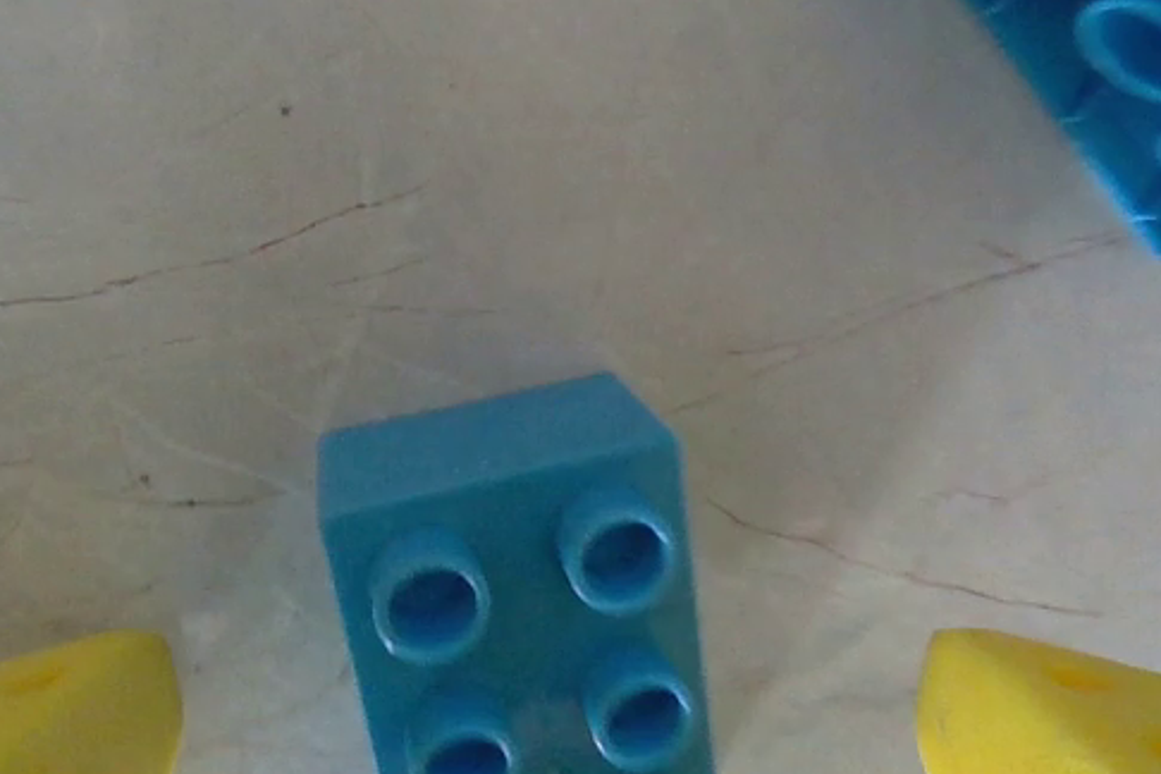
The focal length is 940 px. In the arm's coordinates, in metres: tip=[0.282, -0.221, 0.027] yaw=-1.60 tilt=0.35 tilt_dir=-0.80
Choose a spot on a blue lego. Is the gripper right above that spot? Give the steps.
Blue lego: pixel (519, 660)
Where the gripper would land: (548, 680)
Offset right in the picture ~ -0.005 m
Offset up in the picture ~ 0.009 m
Picture right, in the arm's axes = (cos(yaw), sin(yaw)) = (cos(-1.60), sin(-1.60)) = (-0.029, -1.000)
Picture up, in the arm's axes = (-sin(yaw), cos(yaw)) = (1.000, -0.029)
Move = offset right * picture right + offset up * picture up = -0.005 * (-0.029, -1.000) + 0.009 * (1.000, -0.029) = (0.009, 0.005) m
New position = tip + move = (0.282, -0.221) + (0.009, 0.005) = (0.291, -0.216) m
Distance to move = sqrt(0.009**2 + 0.005**2) = 0.010 m
Lined up (within 0.02 m)? 0.010 < 0.02, so yes
